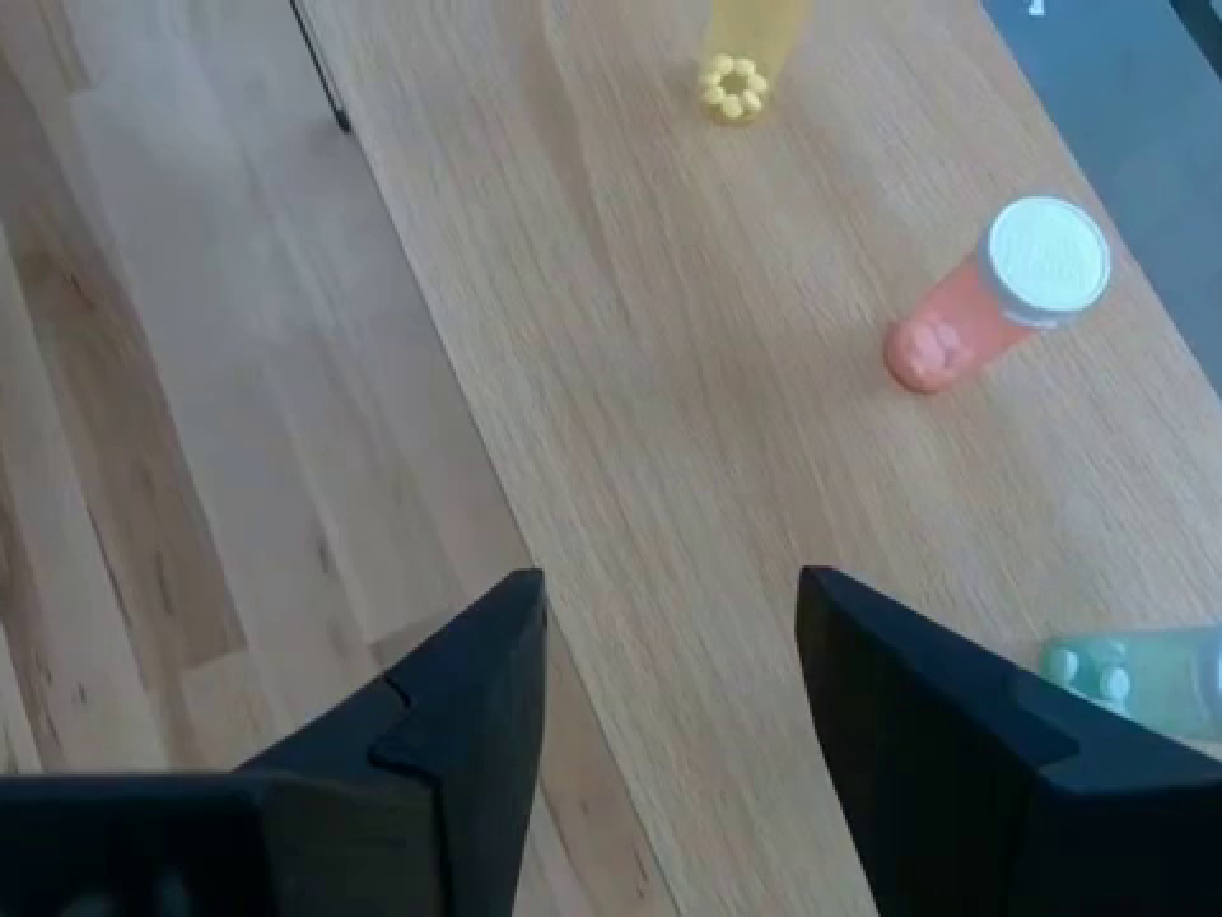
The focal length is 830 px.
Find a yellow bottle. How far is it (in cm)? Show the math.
Location: (734, 77)
Edges: (703, 47), (782, 66)
Size in pixels = sqrt((782 - 703)^2 + (66 - 47)^2) = 81 px
True size: about 2.3 cm
Distance = focal length * true size / size in pixels = 830 * 2.3 / 81 = 23.6 cm
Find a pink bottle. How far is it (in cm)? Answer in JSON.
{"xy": [1034, 276], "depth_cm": 16.9}
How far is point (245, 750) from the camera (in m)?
0.330
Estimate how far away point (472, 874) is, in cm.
6.8
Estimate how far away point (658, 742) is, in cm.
20.2
